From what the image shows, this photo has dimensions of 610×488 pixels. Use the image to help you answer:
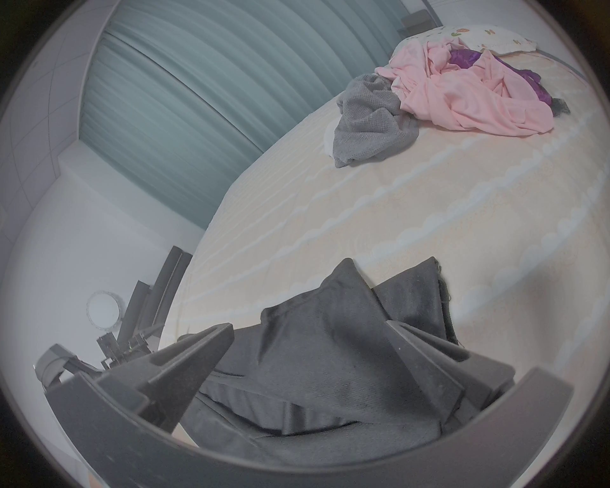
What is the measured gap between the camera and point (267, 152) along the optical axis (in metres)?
1.026

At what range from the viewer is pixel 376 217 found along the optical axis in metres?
0.180

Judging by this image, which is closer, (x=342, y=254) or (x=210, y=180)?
(x=342, y=254)

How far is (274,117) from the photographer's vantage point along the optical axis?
1138mm

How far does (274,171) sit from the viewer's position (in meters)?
0.574

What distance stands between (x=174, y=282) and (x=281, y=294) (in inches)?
90.85

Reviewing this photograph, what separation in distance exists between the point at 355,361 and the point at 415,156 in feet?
0.822

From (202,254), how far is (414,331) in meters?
0.835

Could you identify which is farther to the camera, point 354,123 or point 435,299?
point 354,123

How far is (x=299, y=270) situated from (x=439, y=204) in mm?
183

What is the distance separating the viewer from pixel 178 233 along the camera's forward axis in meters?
2.082

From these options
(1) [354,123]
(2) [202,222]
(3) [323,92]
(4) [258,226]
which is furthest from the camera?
(2) [202,222]

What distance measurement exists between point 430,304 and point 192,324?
541mm

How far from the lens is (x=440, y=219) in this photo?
12.8cm

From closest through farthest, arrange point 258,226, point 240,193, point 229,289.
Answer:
point 229,289, point 258,226, point 240,193

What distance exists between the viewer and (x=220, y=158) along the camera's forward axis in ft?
4.768

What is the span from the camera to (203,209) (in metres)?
2.081

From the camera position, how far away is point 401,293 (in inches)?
4.70

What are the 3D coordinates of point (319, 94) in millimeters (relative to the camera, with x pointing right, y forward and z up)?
(113, 981, 1128)

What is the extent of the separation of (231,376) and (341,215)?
0.277 meters

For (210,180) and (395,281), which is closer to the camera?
(395,281)

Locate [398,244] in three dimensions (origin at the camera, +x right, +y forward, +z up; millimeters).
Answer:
(91, 147, 0)

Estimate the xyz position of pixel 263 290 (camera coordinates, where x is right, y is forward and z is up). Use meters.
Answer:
(-0.064, 0.249, -0.074)
